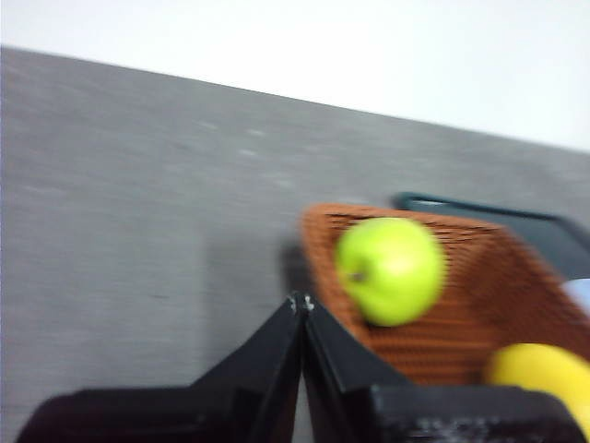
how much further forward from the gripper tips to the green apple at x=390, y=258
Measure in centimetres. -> 11.7
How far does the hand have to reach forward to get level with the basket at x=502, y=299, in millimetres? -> 176
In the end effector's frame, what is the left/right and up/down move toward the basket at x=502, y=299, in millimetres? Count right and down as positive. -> [159, 102]
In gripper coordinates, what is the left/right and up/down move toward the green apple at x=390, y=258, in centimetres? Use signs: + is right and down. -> [5.4, 3.9]
